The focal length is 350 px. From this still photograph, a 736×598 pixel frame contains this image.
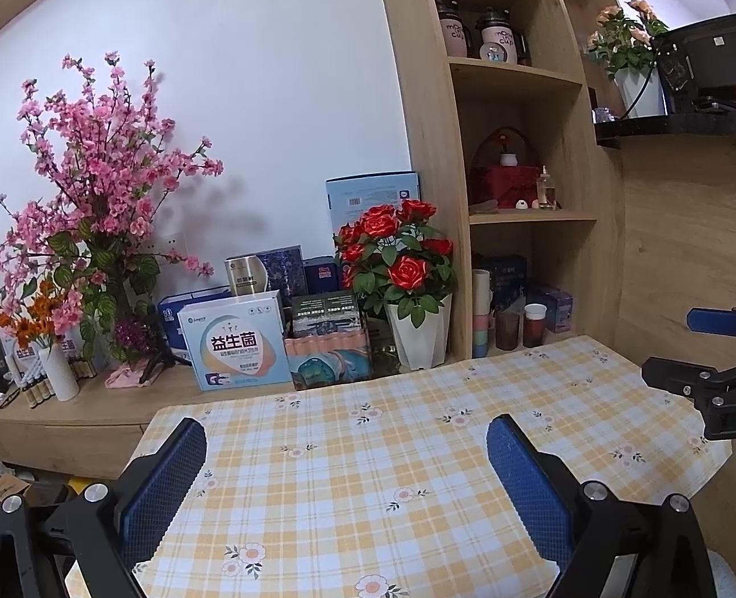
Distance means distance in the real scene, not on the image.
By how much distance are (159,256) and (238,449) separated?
0.728m

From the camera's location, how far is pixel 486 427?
23.30 inches

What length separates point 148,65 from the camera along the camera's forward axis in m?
0.782

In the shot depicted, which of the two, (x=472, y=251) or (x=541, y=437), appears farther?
(x=472, y=251)

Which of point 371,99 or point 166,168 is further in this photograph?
point 371,99

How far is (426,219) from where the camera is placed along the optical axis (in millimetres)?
776

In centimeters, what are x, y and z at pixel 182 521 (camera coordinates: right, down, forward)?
(-28.5, 34.5, 40.6)

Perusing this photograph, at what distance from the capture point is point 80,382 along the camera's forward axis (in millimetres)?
932

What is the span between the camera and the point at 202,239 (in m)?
1.029

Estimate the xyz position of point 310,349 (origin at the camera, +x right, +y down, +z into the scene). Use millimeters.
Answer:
(-133, 117, 794)

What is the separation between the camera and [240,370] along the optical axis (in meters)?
0.862

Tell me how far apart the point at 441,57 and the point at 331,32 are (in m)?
0.502

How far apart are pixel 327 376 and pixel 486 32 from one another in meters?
1.083

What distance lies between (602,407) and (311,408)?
61.8cm

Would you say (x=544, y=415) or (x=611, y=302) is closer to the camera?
(x=544, y=415)

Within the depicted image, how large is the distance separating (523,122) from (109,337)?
1.551 m

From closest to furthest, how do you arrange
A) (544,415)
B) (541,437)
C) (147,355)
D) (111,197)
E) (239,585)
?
(239,585)
(541,437)
(544,415)
(111,197)
(147,355)

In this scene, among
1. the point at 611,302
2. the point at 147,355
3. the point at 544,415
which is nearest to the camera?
the point at 544,415

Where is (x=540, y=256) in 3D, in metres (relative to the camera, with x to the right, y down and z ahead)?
(0.593, -0.151, 1.097)

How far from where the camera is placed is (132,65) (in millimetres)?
795

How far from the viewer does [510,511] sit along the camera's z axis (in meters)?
0.397

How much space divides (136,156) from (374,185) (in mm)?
673

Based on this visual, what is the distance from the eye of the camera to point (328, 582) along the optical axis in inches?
12.72
